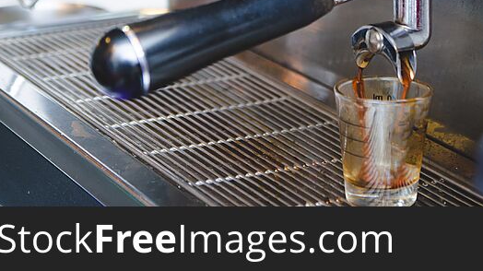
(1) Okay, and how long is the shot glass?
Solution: 3.0 inches.
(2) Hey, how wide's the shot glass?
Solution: 2.0 inches.
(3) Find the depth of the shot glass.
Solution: 37.1 inches.
